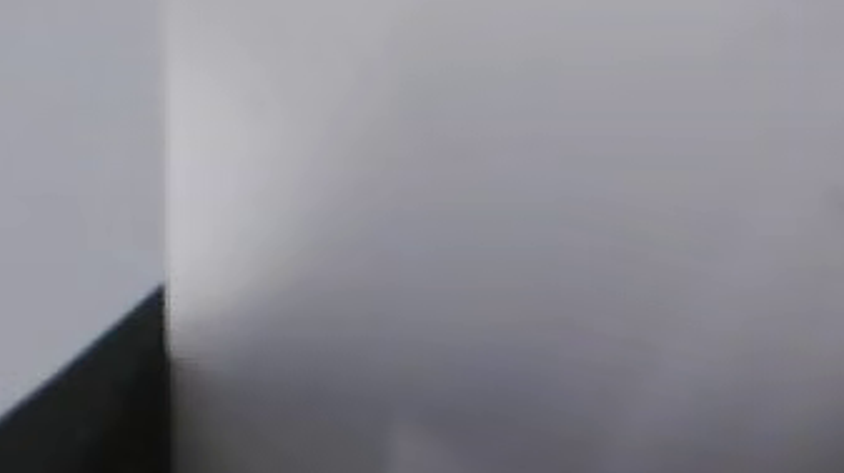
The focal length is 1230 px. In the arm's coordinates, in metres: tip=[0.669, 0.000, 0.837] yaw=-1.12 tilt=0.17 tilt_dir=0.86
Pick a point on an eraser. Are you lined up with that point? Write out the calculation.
Eraser: at (559, 181)
Going straight down, the gripper lands at: (552, 341)
Offset right in the picture: about 0.001 m
Offset up in the picture: about 0.024 m
Picture right, in the arm's axes = (cos(yaw), sin(yaw)) = (cos(-1.12), sin(-1.12)) = (0.436, -0.900)
Picture up, in the arm's axes = (-sin(yaw), cos(yaw)) = (0.900, 0.436)
Move = offset right * picture right + offset up * picture up = 0.001 * (0.436, -0.900) + 0.024 * (0.900, 0.436) = (0.022, 0.010) m
Target = tip + move = (0.669, 0.000) + (0.022, 0.010) = (0.691, 0.010) m
Length of the move = sqrt(0.022^2 + 0.010^2) = 0.024 m
Lined up (within 0.02 m)? 0.024 >= 0.02, so no
